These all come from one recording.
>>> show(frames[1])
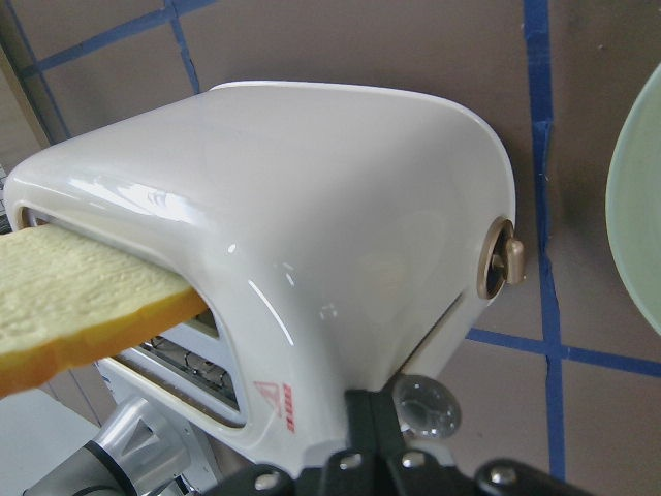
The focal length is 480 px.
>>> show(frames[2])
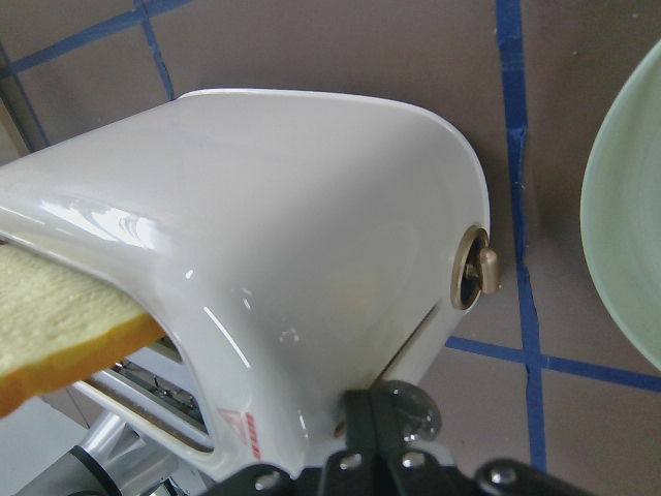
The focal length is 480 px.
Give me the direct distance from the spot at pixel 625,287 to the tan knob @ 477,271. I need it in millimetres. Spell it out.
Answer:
Sixty-two millimetres.
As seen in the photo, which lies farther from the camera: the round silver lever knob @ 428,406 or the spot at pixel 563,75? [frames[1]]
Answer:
The spot at pixel 563,75.
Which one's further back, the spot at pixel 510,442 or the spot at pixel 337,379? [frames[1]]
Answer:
The spot at pixel 510,442.
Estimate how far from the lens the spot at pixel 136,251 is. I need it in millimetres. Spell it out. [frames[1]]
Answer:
One hundred eighty-three millimetres.
